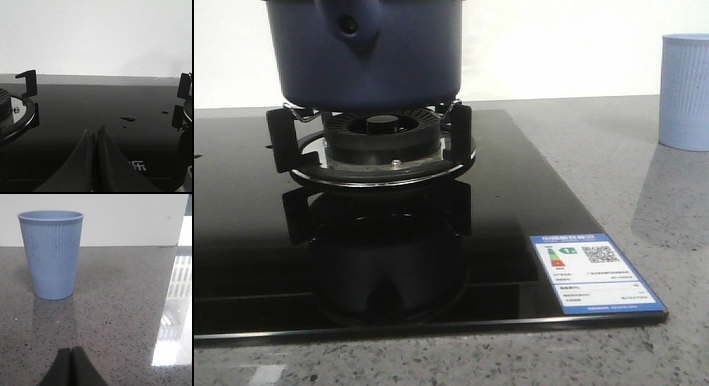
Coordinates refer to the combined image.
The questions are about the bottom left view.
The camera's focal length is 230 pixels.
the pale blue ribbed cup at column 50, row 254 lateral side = left
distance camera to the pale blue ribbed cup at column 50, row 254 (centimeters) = 28
